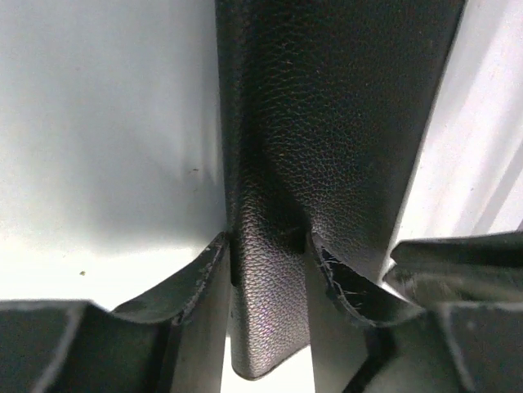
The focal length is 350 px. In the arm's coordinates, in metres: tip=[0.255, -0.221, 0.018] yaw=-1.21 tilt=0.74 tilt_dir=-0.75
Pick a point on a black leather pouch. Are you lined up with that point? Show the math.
Black leather pouch: pixel (333, 63)
Where the gripper would land if lowered vertically: (264, 237)
Gap right in the picture ≈ 0.040 m
Gap up in the picture ≈ 0.065 m
Picture right, in the arm's axes = (cos(yaw), sin(yaw)) = (cos(-1.21), sin(-1.21)) = (0.353, -0.936)
Picture up, in the arm's axes = (-sin(yaw), cos(yaw)) = (0.936, 0.353)
Move = gap right × picture right + gap up × picture up = 0.040 × (0.353, -0.936) + 0.065 × (0.936, 0.353) = (0.075, -0.014) m
New position = tip + move = (0.255, -0.221) + (0.075, -0.014) = (0.330, -0.235) m
Length of the move = √(0.075² + (-0.014)²) = 0.076 m
Lined up (within 0.02 m)? 0.076 ≥ 0.02, so no
